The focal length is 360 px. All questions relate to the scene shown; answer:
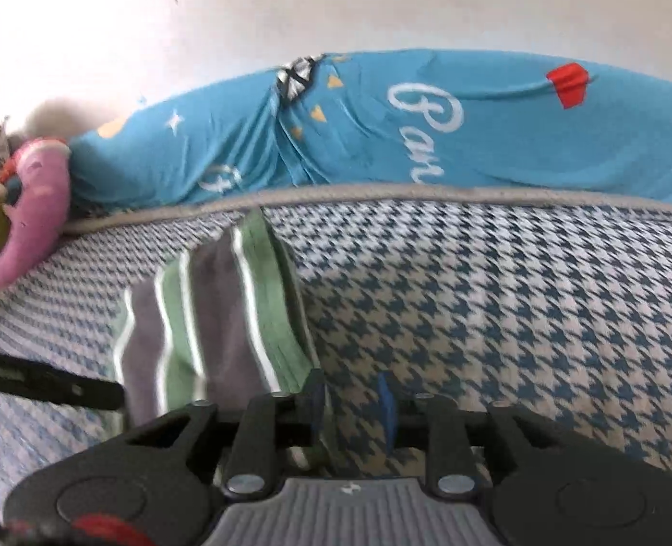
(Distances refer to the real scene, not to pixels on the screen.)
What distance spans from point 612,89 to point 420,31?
256 mm

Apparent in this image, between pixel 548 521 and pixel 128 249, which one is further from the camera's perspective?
pixel 128 249

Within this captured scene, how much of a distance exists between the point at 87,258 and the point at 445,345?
521 mm

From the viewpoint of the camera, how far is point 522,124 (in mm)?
335

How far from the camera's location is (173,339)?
0.784ft

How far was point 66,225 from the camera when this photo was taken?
56.3 centimetres

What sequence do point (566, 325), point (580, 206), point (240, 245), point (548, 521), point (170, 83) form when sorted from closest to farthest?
1. point (548, 521)
2. point (566, 325)
3. point (240, 245)
4. point (580, 206)
5. point (170, 83)

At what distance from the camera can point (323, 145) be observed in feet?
1.369

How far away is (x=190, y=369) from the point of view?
220 millimetres

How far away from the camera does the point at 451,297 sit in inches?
10.16

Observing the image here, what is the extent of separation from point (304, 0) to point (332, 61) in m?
0.131

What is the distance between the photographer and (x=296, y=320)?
223mm

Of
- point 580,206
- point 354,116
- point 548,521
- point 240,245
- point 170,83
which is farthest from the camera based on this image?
point 170,83

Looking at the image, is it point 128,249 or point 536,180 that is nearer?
point 536,180

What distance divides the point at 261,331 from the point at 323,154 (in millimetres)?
275

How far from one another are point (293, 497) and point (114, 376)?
25.5cm

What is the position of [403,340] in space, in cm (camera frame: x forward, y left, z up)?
(23.8, -4.6, -4.6)

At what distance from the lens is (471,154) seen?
367 millimetres

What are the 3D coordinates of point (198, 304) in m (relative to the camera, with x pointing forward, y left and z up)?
(0.250, 0.101, -0.022)

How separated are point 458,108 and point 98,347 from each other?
450 millimetres

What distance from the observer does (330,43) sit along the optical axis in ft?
1.414

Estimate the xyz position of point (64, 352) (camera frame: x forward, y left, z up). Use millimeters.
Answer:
(290, 288, -77)

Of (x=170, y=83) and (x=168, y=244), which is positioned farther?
(x=170, y=83)
